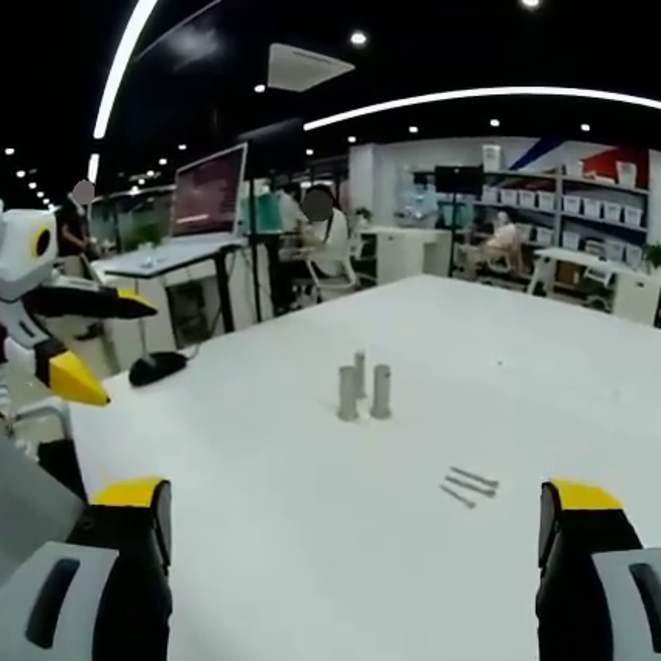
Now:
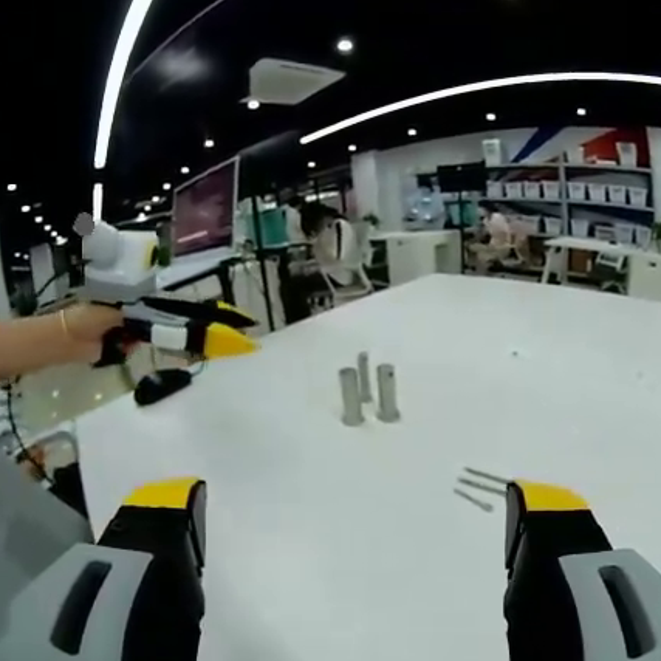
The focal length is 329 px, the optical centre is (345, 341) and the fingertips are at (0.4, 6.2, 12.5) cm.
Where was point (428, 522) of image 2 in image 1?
[417, 516]
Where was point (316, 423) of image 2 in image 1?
[309, 415]
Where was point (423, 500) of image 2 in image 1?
[413, 495]
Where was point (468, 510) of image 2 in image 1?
[454, 508]
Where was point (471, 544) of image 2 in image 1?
[458, 542]
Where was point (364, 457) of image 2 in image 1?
[355, 452]
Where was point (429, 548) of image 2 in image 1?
[419, 540]
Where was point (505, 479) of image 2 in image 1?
[488, 479]
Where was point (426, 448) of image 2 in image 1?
[416, 446]
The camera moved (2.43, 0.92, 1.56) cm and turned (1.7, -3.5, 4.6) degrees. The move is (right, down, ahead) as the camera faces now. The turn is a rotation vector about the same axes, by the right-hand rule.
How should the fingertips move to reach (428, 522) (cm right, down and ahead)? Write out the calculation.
Same point in image 1: (417, 516)
Lens distortion: noticeable, but triangulation still works here
With the camera's turn undone = (417, 516) rotated by (-1.7, 3.5, -4.6) degrees = (455, 524)
Shift in x = 455 - 428 = 27 px
Pixels from centre = 455 - 345 = 110 px
Depth = (focal length × move right - pixels from centre × move ahead) / shift = (329 × 2.43 - 110 × 1.56) / 27 = (799.47 - 171.6) / 27 = 627.87 / 27 = 23.3 cm
Right of the camera ≈ 6.7 cm
Down from the camera ≈ 14.8 cm
Offset = (right, down, depth) - fingertips = (6.7, 14.8, 23.3) - (0.4, 6.2, 12.5) = (6.3, 8.6, 10.8) cm
Between the fingers? no
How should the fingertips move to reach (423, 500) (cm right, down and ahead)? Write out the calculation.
Same point in image 1: (413, 495)
Lens distortion: noticeable, but triangulation still works here
With the camera's turn undone = (413, 495) rotated by (-1.7, 3.5, -4.6) degrees = (448, 503)
Shift in x = 448 - 423 = 25 px
Pixels from centre = 448 - 345 = 103 px
Depth = (focal length × move right - pixels from centre × move ahead) / shift = (329 × 2.43 - 103 × 1.56) / 25 = (799.47 - 160.68) / 25 = 638.79 / 25 = 25.6 cm
Right of the camera ≈ 6.7 cm
Down from the camera ≈ 13.9 cm
Offset = (right, down, depth) - fingertips = (6.7, 13.9, 25.6) - (0.4, 6.2, 12.5) = (6.3, 7.7, 13.1) cm
Between the fingers? no
